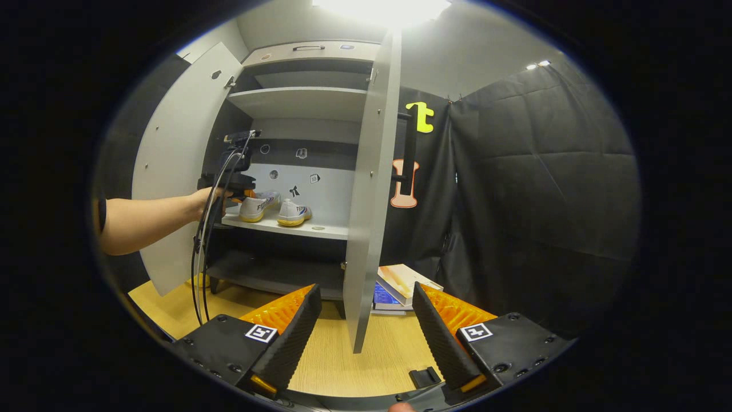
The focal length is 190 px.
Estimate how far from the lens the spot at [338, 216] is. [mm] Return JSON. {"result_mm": 708}
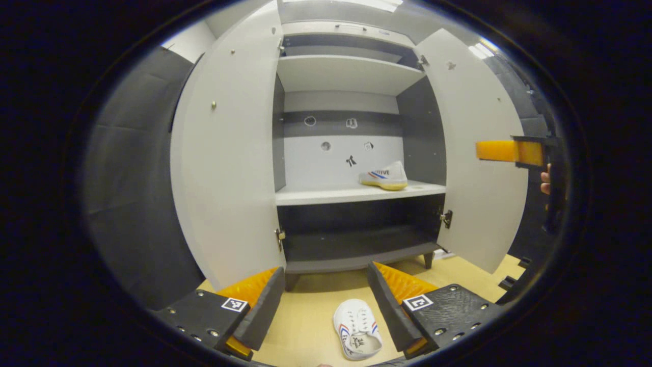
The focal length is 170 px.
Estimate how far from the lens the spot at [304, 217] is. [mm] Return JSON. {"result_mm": 563}
